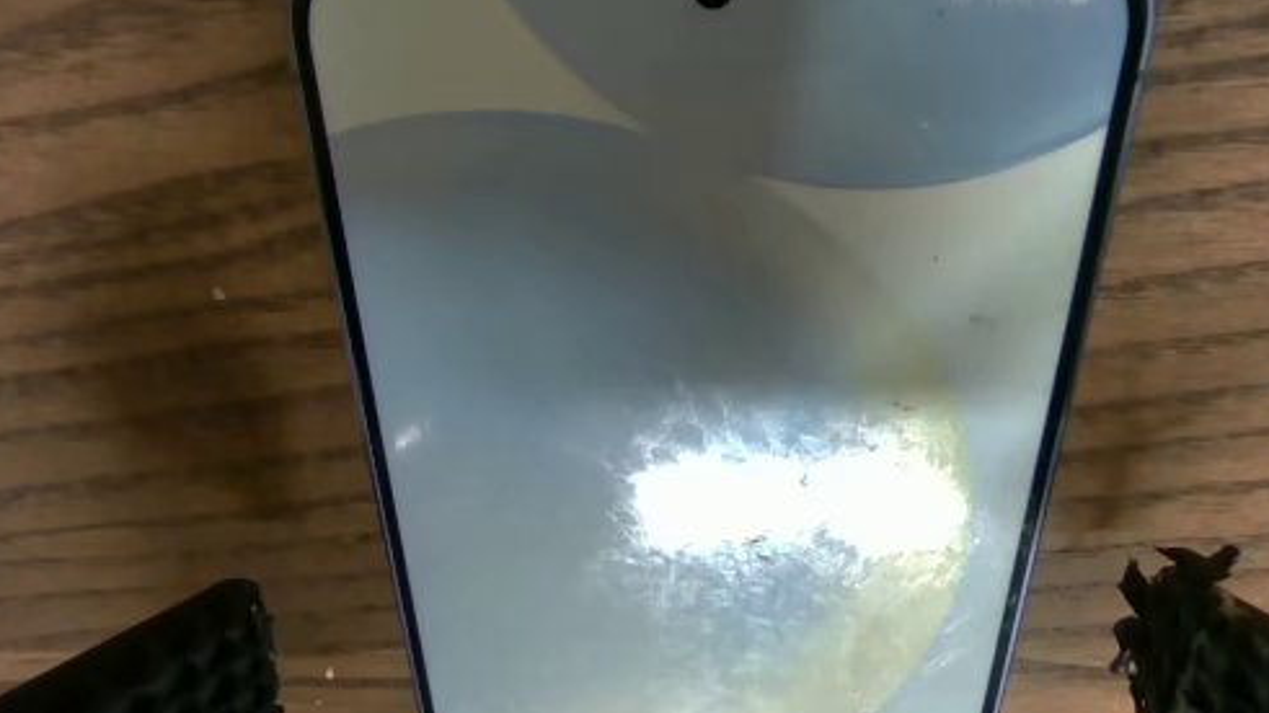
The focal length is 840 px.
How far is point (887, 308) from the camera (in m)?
0.08
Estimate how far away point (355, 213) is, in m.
0.08
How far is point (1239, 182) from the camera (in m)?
0.09
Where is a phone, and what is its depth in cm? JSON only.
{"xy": [719, 383], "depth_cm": 8.8}
